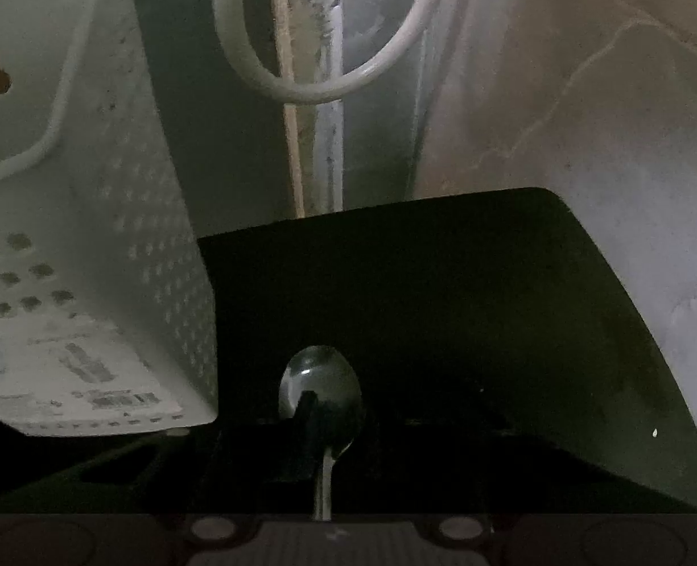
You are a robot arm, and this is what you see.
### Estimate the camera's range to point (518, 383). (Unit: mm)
175 millimeters

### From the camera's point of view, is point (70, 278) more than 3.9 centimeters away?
Yes

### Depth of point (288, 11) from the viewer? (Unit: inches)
14.0 inches

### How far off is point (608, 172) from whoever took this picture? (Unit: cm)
21.0 centimeters

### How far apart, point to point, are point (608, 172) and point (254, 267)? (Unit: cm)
21.0 centimeters

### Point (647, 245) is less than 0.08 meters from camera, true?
No

